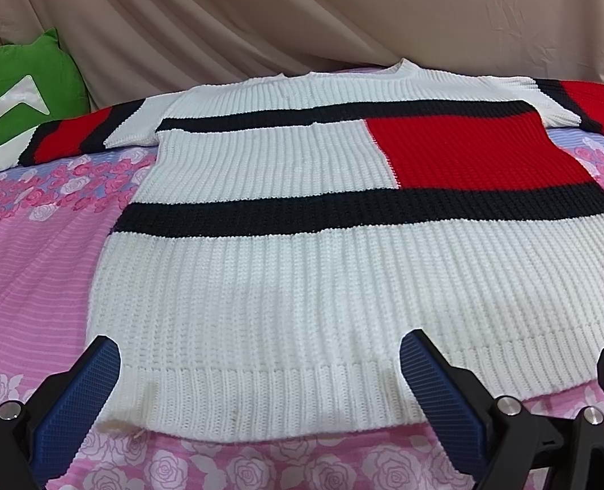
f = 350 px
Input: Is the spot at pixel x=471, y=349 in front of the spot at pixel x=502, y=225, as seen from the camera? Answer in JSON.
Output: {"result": true}
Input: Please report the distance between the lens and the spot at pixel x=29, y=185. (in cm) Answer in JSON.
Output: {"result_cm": 35.6}
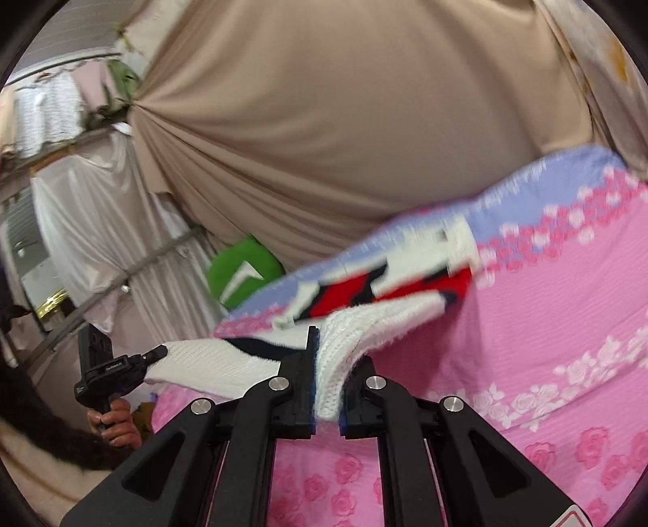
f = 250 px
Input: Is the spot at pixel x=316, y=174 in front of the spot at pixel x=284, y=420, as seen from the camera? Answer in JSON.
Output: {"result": false}
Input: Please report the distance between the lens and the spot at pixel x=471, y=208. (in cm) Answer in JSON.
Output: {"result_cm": 47.6}
